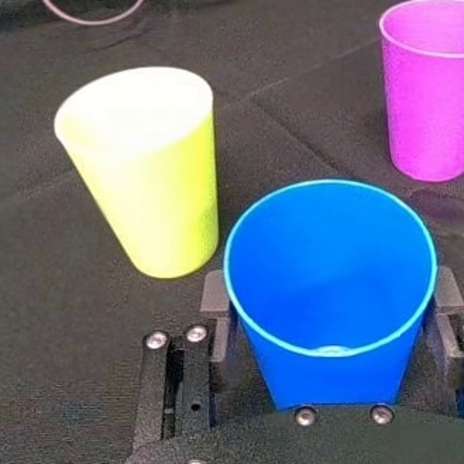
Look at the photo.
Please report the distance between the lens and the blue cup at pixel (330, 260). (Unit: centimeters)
20.5 cm.
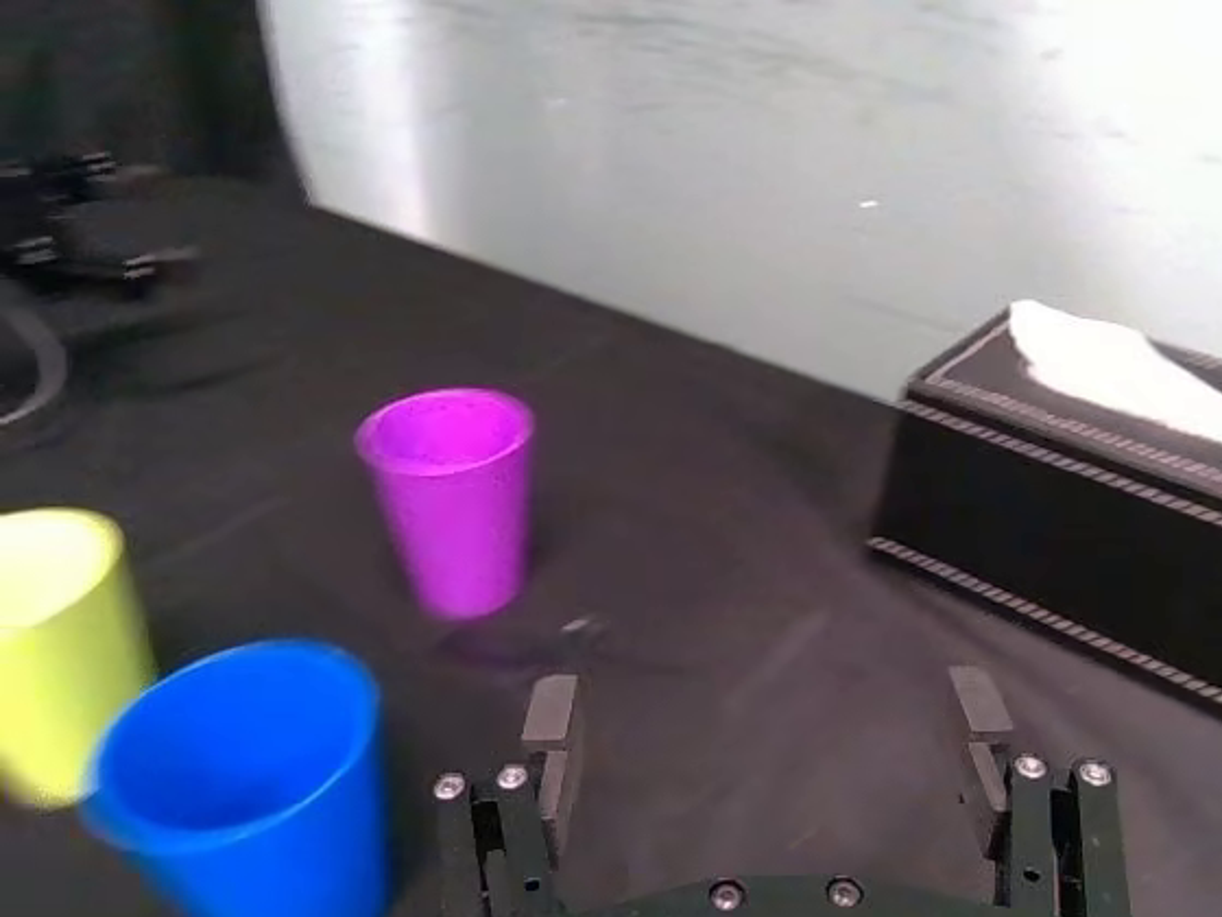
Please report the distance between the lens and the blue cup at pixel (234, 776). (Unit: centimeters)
25.3 cm.
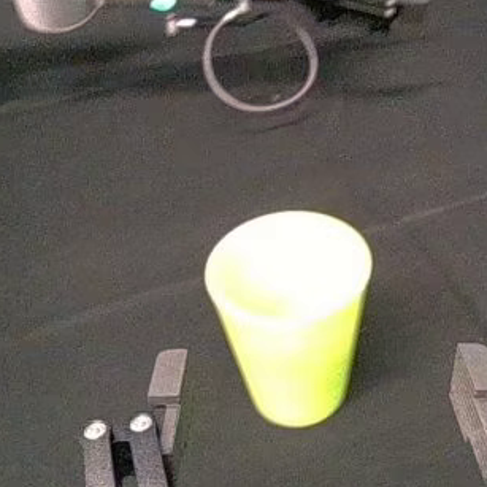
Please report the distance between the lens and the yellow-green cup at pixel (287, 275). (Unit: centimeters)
27.6 cm.
